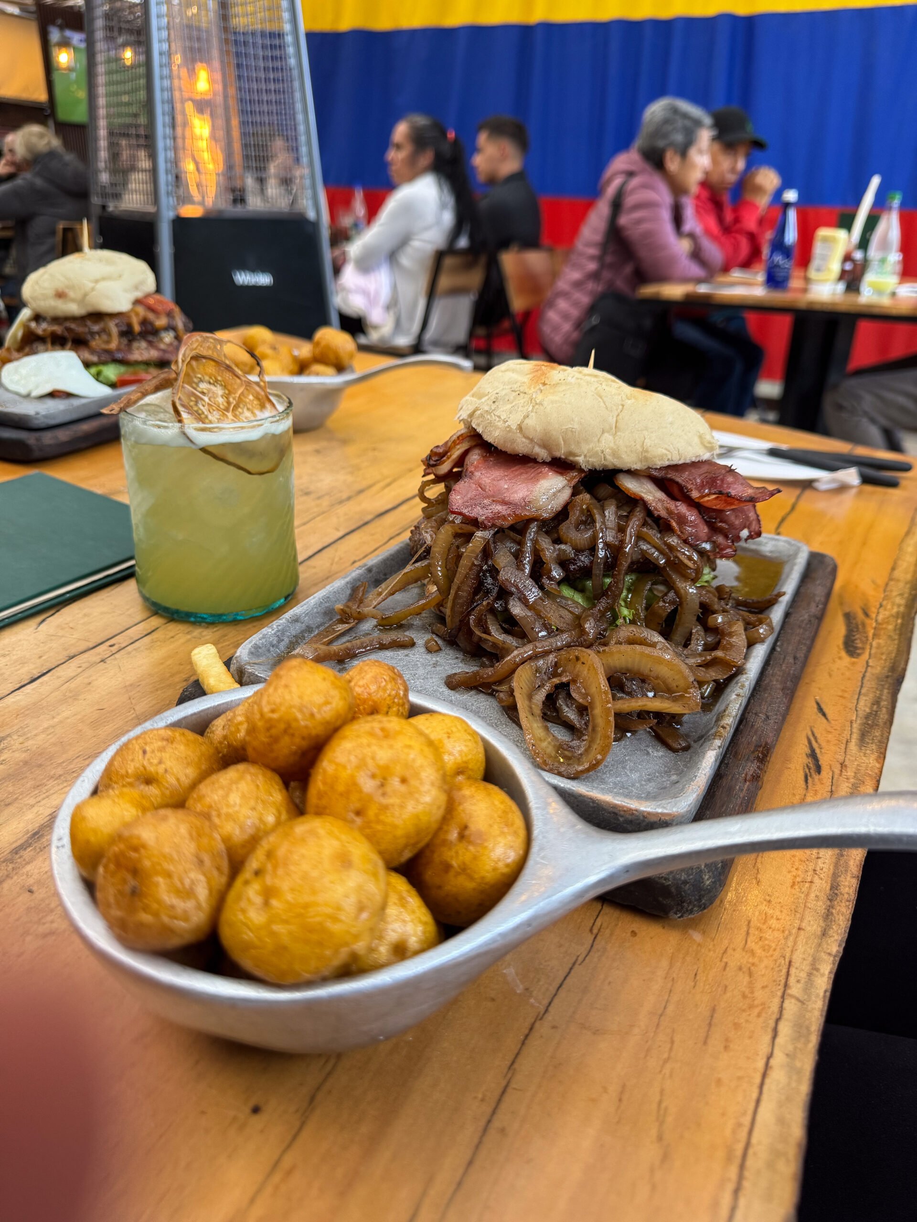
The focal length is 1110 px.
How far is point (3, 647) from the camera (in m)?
0.47
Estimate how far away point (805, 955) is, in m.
0.34
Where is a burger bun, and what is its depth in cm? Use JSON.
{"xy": [583, 419], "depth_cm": 46.5}
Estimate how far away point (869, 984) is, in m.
0.49
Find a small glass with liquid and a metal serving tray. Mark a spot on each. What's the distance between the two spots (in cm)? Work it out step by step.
Small glass with liquid: pixel (210, 511), depth ≈ 46.4 cm
Metal serving tray: pixel (629, 765), depth ≈ 40.2 cm
Gap in the image plane ≈ 19.3 cm
Depth gap = 46.4 − 40.2 = 6.2 cm
Straight-line distance = √(gap in the image plane² + depth gap²) = √(19.3² + 6.2²) = 20.3 cm
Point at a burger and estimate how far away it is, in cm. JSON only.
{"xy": [590, 451], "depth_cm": 46.7}
